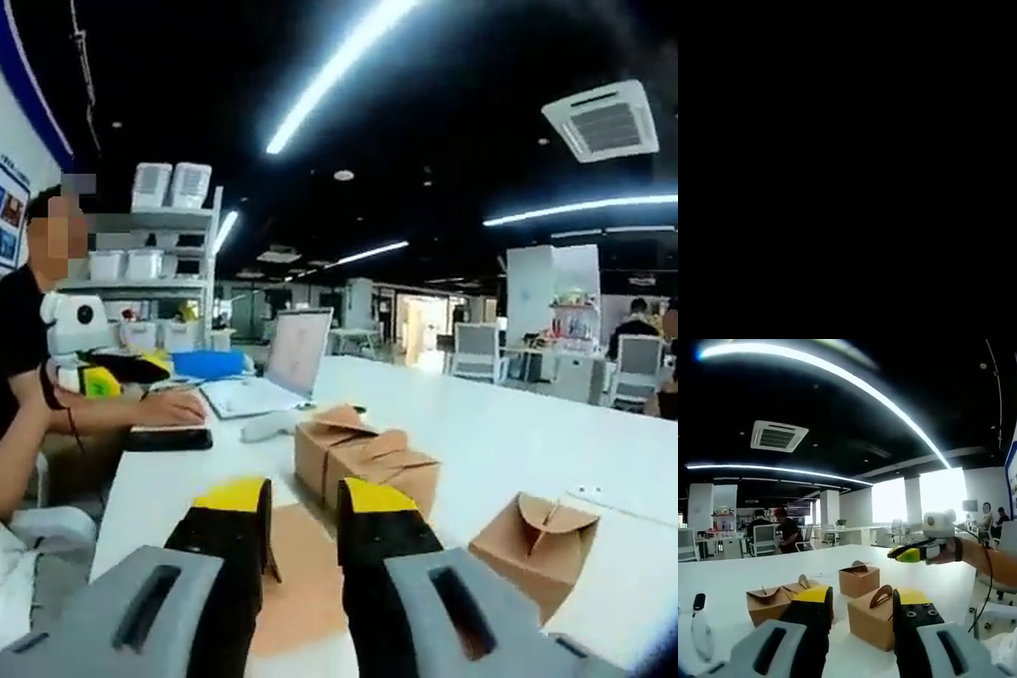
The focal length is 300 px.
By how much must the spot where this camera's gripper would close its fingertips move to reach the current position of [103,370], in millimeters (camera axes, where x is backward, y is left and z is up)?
(-75, 203, 28)

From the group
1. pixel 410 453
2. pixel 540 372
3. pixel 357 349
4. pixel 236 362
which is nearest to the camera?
pixel 410 453

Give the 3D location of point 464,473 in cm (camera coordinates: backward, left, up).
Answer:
(-40.9, -20.4, -21.1)

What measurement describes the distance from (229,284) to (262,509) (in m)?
6.088

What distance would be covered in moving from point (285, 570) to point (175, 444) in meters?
0.404

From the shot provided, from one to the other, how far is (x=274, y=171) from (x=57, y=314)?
341.1 centimetres

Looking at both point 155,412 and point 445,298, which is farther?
point 445,298

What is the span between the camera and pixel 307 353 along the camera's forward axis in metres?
0.822

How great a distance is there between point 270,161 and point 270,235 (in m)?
2.253

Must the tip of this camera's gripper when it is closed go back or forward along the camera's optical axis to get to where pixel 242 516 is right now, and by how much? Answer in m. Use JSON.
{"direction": "back", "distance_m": 0.055}

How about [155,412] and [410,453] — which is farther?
[155,412]

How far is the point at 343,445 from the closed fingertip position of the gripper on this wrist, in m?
0.231

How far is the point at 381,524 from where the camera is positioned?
0.261 feet

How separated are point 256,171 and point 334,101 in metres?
1.474

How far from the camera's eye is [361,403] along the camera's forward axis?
81.8 cm

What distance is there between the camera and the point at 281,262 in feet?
18.654

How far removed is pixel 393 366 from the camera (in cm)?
145.2

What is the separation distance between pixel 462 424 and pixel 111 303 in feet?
13.197

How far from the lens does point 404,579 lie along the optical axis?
2.07 inches

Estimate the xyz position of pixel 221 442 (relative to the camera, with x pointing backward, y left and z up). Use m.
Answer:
(-0.499, 0.216, -0.195)

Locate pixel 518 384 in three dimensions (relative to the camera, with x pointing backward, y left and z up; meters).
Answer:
(-3.843, -2.718, -0.669)

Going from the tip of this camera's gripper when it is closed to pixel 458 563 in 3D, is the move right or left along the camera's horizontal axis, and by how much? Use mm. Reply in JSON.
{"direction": "right", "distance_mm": 34}

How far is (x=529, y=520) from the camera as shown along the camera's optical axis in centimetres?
14.6

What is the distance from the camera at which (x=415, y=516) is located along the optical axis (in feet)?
0.273

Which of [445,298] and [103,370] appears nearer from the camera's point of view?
[103,370]

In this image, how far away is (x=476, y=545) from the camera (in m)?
0.157

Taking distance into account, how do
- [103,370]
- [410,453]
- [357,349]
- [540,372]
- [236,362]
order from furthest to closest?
1. [357,349]
2. [540,372]
3. [236,362]
4. [410,453]
5. [103,370]
